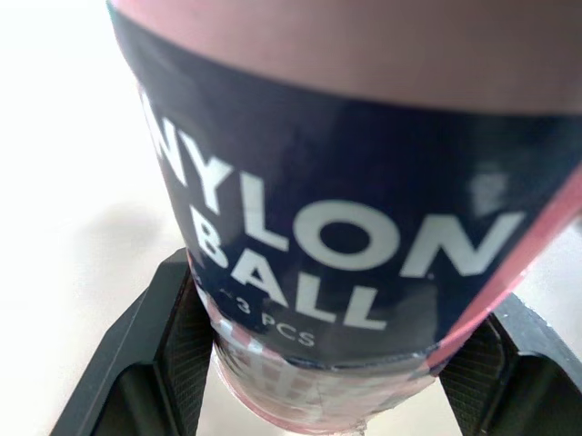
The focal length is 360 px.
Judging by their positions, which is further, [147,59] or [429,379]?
[429,379]

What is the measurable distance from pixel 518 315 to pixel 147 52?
0.072 meters

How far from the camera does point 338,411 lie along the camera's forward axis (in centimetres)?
7.3

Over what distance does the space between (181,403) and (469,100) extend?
6.6 centimetres

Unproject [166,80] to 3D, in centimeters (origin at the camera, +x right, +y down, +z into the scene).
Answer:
(-1.5, -1.7, 4.3)

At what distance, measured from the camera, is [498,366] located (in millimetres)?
60

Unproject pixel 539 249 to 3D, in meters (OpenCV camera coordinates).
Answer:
(0.039, 0.005, 0.056)

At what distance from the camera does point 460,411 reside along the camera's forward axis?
0.070m

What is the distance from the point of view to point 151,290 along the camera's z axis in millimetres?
67

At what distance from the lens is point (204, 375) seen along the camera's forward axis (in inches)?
2.91

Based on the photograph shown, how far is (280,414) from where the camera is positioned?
8.0cm

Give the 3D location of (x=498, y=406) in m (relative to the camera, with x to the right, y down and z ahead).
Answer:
(0.036, 0.033, 0.062)

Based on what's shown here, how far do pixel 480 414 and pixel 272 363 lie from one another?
3.9 centimetres

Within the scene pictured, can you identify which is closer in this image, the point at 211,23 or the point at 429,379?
the point at 211,23

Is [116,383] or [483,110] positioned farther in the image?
[116,383]

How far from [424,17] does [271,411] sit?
8.0 cm

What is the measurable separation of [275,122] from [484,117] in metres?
0.021

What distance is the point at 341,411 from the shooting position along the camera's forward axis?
0.073 m

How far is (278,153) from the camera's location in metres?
0.041

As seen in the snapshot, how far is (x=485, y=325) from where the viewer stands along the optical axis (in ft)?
0.210
